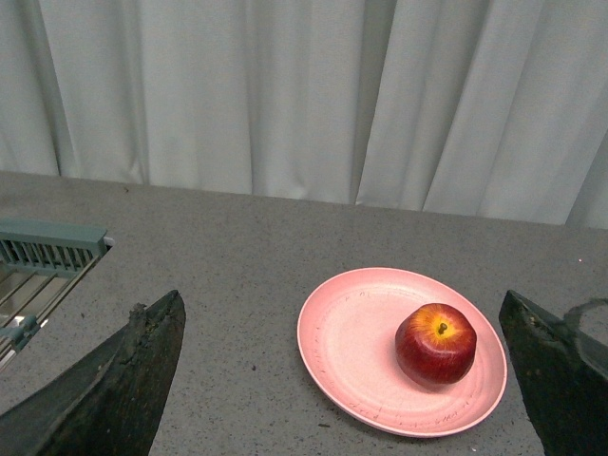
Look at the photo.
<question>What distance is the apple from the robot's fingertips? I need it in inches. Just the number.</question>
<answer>11.8</answer>
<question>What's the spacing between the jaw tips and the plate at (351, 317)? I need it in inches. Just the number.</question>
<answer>15.2</answer>
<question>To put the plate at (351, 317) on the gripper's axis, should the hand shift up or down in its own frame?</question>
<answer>down</answer>
